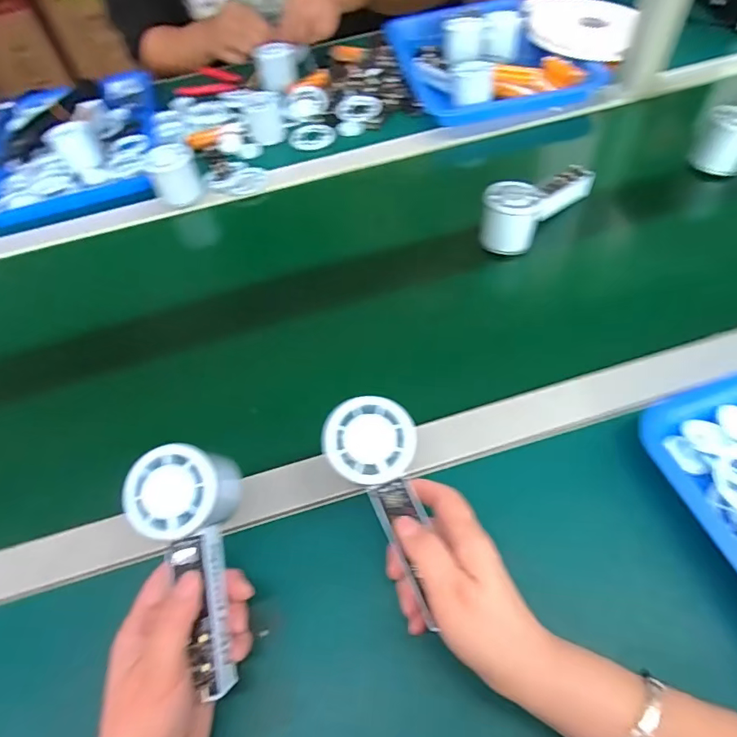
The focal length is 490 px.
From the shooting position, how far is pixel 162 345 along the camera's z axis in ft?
2.04

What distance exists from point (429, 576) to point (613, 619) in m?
0.15

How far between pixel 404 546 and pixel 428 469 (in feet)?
0.38

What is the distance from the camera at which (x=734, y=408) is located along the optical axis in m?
0.38

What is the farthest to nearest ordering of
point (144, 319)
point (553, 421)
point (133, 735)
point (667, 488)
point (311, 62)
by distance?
point (311, 62), point (144, 319), point (553, 421), point (667, 488), point (133, 735)

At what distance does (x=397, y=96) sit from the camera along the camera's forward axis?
73.4cm

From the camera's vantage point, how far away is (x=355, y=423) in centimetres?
32.4

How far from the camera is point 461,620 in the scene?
271 mm

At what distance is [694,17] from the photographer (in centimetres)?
81.2

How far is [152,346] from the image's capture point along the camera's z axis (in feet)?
2.02

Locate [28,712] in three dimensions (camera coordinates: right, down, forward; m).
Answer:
(-0.289, 0.292, 0.413)

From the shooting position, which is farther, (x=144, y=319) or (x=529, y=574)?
(x=144, y=319)

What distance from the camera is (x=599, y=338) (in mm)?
1053

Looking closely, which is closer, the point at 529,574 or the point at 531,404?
the point at 529,574

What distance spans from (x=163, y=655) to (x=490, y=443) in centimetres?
28.5

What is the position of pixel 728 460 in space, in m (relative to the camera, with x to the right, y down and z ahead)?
(0.270, 0.069, 0.364)

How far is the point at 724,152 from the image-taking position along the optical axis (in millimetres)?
562

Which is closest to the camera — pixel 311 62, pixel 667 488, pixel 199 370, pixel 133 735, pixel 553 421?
pixel 133 735

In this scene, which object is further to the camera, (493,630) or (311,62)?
(311,62)

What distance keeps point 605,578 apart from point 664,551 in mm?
44

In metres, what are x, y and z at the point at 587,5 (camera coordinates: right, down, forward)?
(0.328, -0.545, 0.729)

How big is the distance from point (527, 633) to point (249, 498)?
0.23 meters

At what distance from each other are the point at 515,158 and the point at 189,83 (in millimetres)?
564
